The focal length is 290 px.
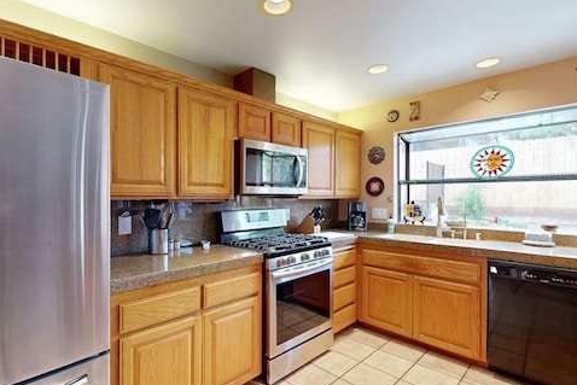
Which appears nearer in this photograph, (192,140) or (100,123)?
(100,123)

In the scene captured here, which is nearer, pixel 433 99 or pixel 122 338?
pixel 122 338

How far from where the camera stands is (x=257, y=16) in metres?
1.83

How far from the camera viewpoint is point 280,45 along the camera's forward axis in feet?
7.22

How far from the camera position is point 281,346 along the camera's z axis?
2.11 m

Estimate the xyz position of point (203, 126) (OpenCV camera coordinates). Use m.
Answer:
(-0.64, -0.48, 2.10)

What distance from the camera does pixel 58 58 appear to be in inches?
59.6

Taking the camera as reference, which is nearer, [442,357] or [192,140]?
[192,140]

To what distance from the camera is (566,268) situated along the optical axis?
6.75 feet

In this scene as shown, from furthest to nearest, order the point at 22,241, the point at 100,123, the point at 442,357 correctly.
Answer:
the point at 442,357 > the point at 100,123 > the point at 22,241

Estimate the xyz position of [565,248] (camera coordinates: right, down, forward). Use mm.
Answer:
(2145, 437, 2499)

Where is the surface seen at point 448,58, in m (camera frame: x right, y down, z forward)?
(1.28, -1.09, 2.53)

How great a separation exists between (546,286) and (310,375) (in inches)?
67.6

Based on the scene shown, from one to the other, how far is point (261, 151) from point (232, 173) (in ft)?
1.03

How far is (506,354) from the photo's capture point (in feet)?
7.43

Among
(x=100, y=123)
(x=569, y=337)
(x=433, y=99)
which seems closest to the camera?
(x=100, y=123)

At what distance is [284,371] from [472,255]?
1681 mm

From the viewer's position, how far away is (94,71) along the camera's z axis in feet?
5.20

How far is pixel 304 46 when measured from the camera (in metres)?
2.24

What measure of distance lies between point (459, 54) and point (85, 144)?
2700 millimetres

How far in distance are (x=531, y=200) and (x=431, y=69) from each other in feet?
4.98

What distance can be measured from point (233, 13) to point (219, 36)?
297 mm

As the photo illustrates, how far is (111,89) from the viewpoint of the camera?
1.65 metres
